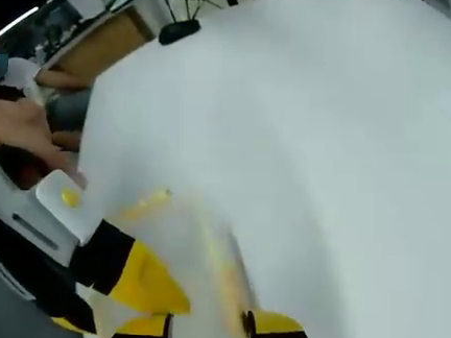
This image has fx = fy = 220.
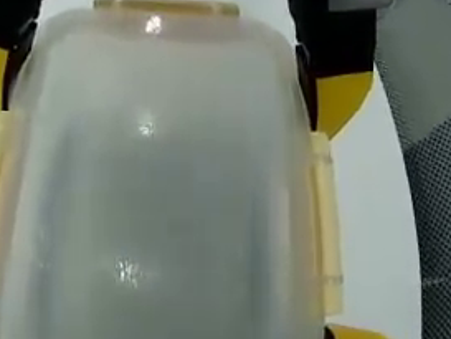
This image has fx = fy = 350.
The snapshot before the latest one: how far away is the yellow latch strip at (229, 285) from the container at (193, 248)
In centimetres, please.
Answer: They're about 5.2 centimetres apart.
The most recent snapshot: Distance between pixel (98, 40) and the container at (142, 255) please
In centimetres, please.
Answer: Approximately 9.7 centimetres.
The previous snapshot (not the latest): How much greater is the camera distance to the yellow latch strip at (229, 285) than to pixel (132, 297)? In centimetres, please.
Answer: It's 10.1 centimetres deeper.
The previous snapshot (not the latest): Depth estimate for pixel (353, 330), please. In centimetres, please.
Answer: I'd say 12.7 centimetres.
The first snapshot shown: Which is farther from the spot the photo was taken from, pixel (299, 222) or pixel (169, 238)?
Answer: I'd go with pixel (169, 238).
